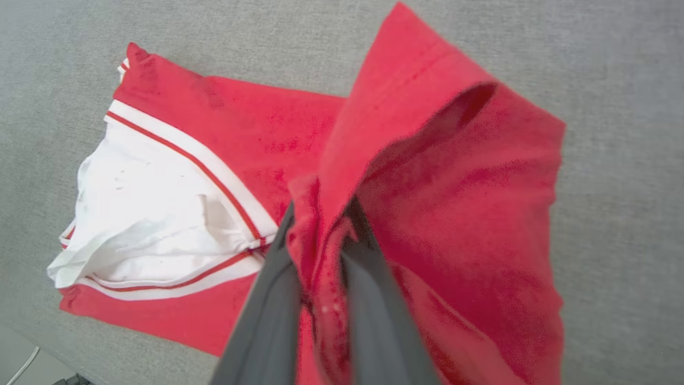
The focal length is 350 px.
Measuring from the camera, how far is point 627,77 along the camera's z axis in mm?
184

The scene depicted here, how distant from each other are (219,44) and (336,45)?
0.097 metres

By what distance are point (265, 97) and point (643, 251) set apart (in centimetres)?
22.0

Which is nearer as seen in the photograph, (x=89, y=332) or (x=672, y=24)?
(x=672, y=24)

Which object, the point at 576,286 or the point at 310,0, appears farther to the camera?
the point at 310,0

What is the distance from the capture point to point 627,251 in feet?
0.535

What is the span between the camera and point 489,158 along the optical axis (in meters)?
0.173

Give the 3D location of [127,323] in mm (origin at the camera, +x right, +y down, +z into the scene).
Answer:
(-137, 84, 212)

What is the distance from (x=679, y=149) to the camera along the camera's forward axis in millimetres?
169

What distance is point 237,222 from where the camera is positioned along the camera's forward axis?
7.71 inches

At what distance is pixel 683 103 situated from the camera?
17.4 centimetres

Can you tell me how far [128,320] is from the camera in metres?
0.212

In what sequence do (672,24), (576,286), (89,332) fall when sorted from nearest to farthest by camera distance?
(576,286) < (672,24) < (89,332)

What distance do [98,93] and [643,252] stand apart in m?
0.382

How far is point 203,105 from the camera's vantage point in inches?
8.96

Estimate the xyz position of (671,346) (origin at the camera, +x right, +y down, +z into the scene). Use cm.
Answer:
(14.2, 6.7, 15.1)

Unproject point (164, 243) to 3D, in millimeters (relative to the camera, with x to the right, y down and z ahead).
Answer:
(-106, 31, 201)

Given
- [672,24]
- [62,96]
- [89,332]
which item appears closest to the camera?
[672,24]

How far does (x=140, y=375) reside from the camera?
0.704 feet

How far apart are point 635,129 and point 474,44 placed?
96 mm

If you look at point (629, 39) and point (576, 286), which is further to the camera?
point (629, 39)

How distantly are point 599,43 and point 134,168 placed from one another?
29.3cm

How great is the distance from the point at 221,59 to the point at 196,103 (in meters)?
0.048
